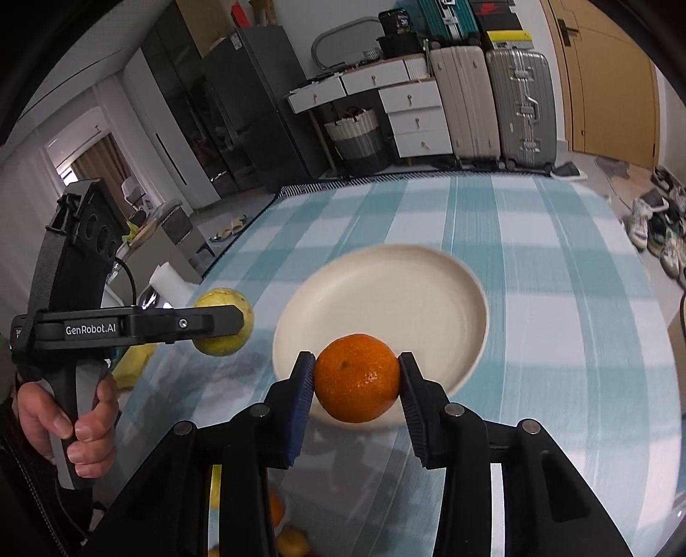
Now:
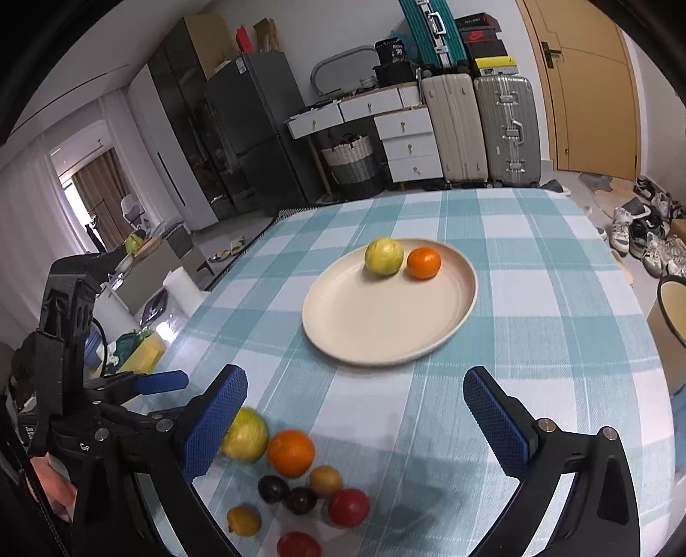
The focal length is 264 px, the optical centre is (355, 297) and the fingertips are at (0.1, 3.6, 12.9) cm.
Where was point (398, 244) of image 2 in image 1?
[388, 257]
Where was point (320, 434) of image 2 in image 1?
[290, 490]
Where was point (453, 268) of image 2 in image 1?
[459, 288]
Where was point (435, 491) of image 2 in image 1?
out of view
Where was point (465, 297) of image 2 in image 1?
[473, 329]
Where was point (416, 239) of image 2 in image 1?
[415, 246]
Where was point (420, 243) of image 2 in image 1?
[418, 254]
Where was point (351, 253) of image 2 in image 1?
[336, 262]
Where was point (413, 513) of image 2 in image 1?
out of view
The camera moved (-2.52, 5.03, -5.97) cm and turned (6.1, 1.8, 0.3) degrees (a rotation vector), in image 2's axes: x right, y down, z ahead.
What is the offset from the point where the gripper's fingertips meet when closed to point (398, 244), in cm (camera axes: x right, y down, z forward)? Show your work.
Same point in image 1: (388, 257)
Lens distortion: small
Without the rotation = (388, 257) rotated by (-6.1, -1.8, -0.3) degrees = (379, 285)
Parallax in y = 285 - 244 = 41 px
Pixels from centre = 285 - 297 = -12 px
Depth = (focal length · move down - pixels from centre · move ahead) / parallax = (264 · 5.03 - (-12) · (-5.97)) / 41 = (1327.92 - 71.64) / 41 = 1256.28 / 41 = 30.6 cm
Right of the camera = (x - centre x) · depth / focal length = (398 - 355) · 30.6 / 264 = 5.0 cm
Down from the camera = (y - centre y) · depth / focal length = (244 - 297) · 30.6 / 264 = -6.1 cm
Offset = (right, down, depth) - fingertips = (5.0, -6.1, 30.6) - (0.1, 3.6, 12.9) = (4.9, -9.7, 17.7) cm
If I closed now, would that point be between the fingertips? no
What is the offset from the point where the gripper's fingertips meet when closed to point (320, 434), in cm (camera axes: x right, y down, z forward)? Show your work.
Same point in image 1: (290, 490)
Lens distortion: too large to triangulate
Depth ≈ 20.4 cm
Right of the camera ≈ -3.0 cm
Down from the camera ≈ 11.8 cm
Offset = (right, down, depth) - fingertips = (-3.0, 11.8, 20.4) - (0.1, 3.6, 12.9) = (-3.1, 8.2, 7.5) cm
If I closed now, would that point be between the fingertips? no
